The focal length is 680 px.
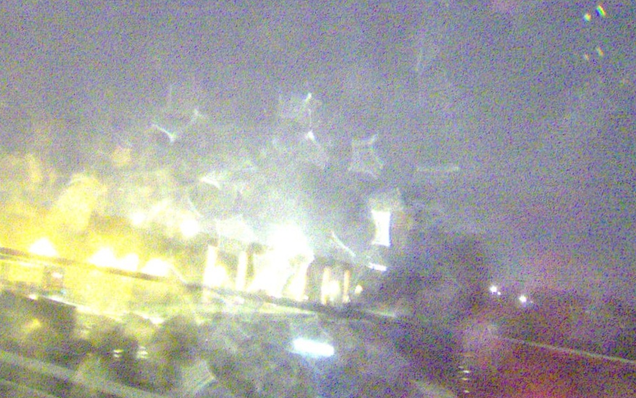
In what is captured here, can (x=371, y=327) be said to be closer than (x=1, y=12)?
No

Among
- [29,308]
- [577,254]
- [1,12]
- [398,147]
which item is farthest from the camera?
[29,308]

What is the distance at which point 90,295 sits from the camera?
6.11 metres

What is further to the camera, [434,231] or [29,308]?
[29,308]

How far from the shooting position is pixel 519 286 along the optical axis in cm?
379

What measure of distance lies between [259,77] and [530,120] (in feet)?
7.89

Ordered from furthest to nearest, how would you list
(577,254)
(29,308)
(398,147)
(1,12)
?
(29,308) → (398,147) → (577,254) → (1,12)

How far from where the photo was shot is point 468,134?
3905mm

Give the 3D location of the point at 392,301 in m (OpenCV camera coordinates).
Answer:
(0.40, 0.55, 3.86)

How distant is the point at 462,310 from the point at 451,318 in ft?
0.25

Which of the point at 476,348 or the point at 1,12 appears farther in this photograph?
the point at 476,348

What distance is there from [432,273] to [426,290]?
0.12 metres

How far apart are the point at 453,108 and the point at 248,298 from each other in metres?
2.43

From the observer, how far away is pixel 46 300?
6.29 meters

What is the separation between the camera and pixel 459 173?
3.98 meters

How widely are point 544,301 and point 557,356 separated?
3.61ft

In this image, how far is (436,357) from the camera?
385 centimetres

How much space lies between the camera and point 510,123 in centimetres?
386

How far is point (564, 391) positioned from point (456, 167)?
1725 mm

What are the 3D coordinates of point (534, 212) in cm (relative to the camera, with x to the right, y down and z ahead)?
(112, 8, 386)

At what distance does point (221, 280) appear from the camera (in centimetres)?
564

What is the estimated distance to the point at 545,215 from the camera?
3848mm

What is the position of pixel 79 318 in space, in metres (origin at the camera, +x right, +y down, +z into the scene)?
(-2.25, 1.09, 6.10)
